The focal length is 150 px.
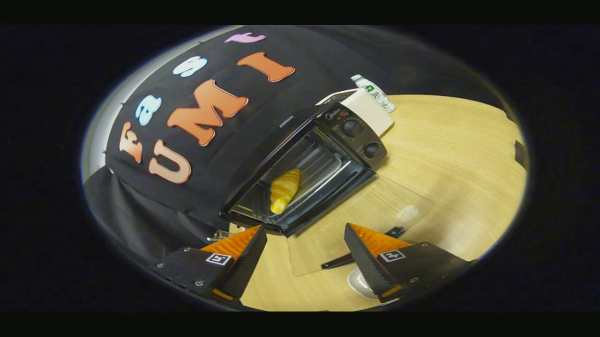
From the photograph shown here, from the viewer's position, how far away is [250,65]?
50.6 centimetres

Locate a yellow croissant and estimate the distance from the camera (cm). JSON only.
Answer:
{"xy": [284, 189], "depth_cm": 33.8}

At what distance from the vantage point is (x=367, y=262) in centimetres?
8.0

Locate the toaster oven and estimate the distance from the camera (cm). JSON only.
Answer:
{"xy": [356, 135], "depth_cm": 23.9}

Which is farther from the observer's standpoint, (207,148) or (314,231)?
(207,148)

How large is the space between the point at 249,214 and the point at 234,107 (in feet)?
1.890

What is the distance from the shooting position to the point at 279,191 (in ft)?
1.109

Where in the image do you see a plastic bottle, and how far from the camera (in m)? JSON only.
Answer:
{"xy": [375, 91], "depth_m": 0.338}

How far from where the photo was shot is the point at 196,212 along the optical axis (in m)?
0.828

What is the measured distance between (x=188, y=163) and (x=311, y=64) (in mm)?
868

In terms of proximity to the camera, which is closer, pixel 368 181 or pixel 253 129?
pixel 368 181

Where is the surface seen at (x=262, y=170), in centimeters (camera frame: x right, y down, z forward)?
(-7.0, -0.9, 25.6)

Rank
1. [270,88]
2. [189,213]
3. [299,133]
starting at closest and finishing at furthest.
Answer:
[299,133]
[270,88]
[189,213]

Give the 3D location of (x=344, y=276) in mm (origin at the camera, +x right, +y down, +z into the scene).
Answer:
(66, 191, 191)

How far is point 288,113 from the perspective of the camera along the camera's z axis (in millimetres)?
674

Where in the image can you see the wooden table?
[445, 154]

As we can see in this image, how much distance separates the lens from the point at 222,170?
0.742 m

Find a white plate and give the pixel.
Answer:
[358, 283]

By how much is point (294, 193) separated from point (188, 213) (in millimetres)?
960

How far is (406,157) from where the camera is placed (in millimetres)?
255

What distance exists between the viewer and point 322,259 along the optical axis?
0.246 meters

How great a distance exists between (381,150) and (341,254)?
225mm
